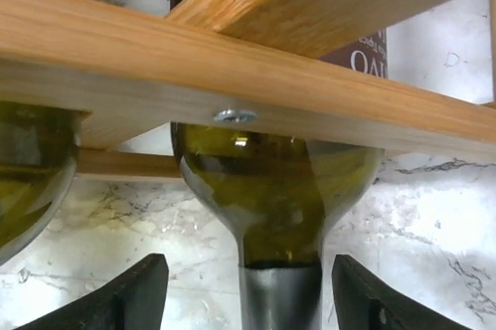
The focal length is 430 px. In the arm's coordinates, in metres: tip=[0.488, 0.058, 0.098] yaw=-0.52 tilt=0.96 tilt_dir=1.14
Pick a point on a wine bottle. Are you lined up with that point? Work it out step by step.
Wine bottle: pixel (276, 181)
Going straight down, the gripper lands at: (251, 264)
Error right in the image ≈ 0.013 m
Error up in the image ≈ 0.024 m
Image right, in the arm's axes = (cos(yaw), sin(yaw)) = (cos(-0.52), sin(-0.52)) = (0.868, -0.497)
Image up, in the arm's axes = (-sin(yaw), cos(yaw)) = (0.497, 0.868)
Move = error right × image right + error up × image up = 0.013 × (0.868, -0.497) + 0.024 × (0.497, 0.868) = (0.023, 0.014) m
New position = tip + move = (0.488, 0.058) + (0.023, 0.014) = (0.511, 0.072) m
Length of the move = √(0.023² + 0.014²) = 0.027 m
Lined up (within 0.02 m)? 0.027 ≥ 0.02, so no
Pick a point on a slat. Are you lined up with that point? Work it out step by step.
Slat: pixel (171, 63)
Going straight down, the gripper lands at: (251, 264)
Error right in the image ≈ 0.007 m (as if seen from straight overhead; perspective puts the point's pixel left of the landing spot)
Error up in the image ≈ 0.030 m
Image right, in the arm's axes = (cos(yaw), sin(yaw)) = (cos(-0.52), sin(-0.52)) = (0.868, -0.497)
Image up, in the arm's axes = (-sin(yaw), cos(yaw)) = (0.497, 0.868)
Move = error right × image right + error up × image up = 0.007 × (0.868, -0.497) + 0.030 × (0.497, 0.868) = (0.021, 0.023) m
New position = tip + move = (0.488, 0.058) + (0.021, 0.023) = (0.509, 0.081) m
Length of the move = √(0.021² + 0.023²) = 0.031 m
Lined up (within 0.02 m)? 0.031 ≥ 0.02, so no
